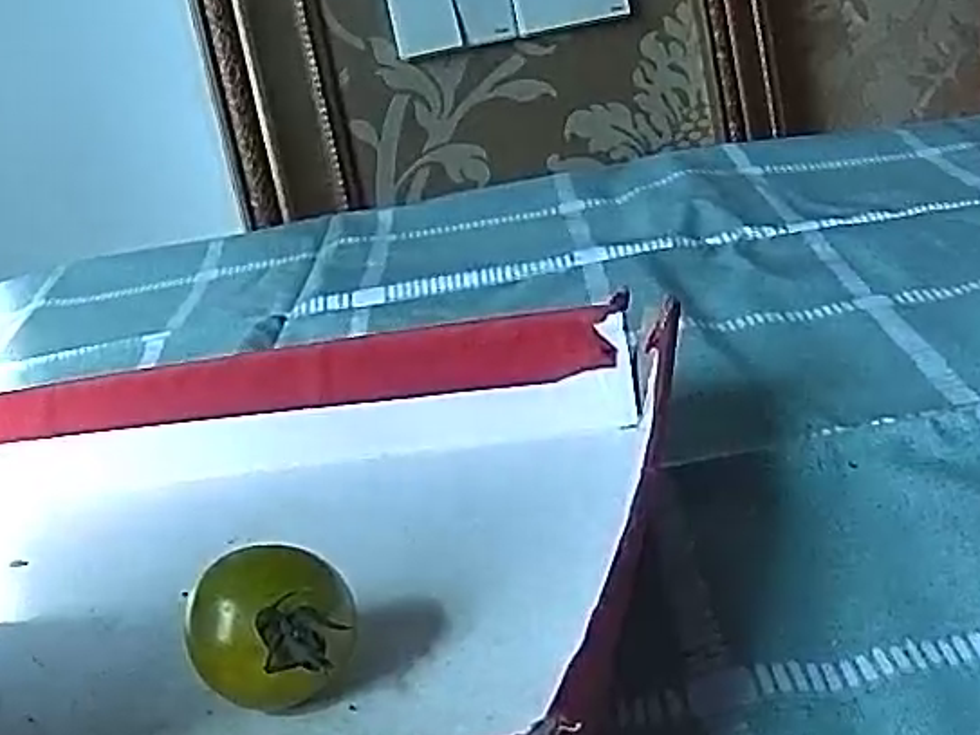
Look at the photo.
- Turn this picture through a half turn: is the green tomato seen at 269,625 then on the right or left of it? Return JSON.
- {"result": "right"}
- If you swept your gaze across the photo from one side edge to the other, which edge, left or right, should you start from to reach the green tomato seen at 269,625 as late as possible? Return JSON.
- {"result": "right"}
